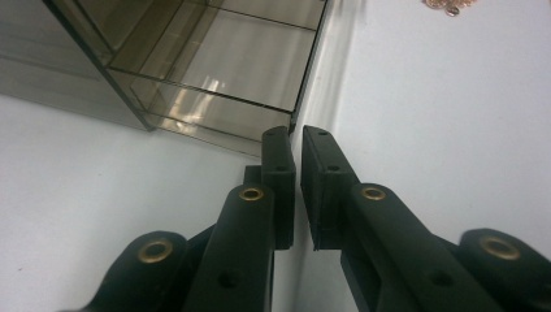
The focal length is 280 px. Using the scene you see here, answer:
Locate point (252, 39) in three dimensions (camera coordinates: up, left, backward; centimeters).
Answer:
(6.3, 1.2, -15.1)

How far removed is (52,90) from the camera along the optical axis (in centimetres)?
11.3

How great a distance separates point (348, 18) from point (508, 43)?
0.278 ft

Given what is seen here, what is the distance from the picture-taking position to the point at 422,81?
138 mm

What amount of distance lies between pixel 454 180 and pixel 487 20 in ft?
0.341

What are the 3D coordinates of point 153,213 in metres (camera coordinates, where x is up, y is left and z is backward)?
(-0.023, 0.048, -0.112)

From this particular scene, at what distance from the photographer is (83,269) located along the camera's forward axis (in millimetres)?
103

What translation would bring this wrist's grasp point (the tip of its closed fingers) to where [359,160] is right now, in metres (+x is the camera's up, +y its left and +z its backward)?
(0.000, -0.026, -0.009)

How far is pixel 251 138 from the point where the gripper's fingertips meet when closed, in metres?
0.026

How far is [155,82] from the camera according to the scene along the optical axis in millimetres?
113

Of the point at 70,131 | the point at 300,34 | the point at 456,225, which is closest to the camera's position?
the point at 456,225

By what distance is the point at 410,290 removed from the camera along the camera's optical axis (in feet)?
0.155

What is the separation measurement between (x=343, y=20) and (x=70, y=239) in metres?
0.167

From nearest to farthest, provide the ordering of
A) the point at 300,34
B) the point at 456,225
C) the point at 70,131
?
the point at 456,225
the point at 70,131
the point at 300,34

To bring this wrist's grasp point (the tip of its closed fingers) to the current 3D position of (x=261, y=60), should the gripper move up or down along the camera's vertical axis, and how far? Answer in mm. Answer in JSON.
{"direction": "up", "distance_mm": 51}

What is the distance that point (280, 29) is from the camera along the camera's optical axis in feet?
0.505

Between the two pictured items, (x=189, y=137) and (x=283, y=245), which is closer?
(x=283, y=245)

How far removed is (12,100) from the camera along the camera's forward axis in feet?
0.447

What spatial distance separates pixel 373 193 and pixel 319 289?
0.047m

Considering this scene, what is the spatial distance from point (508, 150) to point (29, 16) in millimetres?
177

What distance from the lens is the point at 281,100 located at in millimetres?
134

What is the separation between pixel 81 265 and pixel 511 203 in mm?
168

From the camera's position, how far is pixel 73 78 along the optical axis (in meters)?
0.098

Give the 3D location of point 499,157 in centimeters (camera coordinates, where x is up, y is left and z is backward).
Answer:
(-0.1, -9.6, -12.0)

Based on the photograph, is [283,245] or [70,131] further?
[70,131]

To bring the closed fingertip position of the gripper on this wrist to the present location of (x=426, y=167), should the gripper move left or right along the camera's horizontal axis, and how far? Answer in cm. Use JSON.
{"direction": "right", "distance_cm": 5.4}

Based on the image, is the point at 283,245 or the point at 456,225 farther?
the point at 456,225
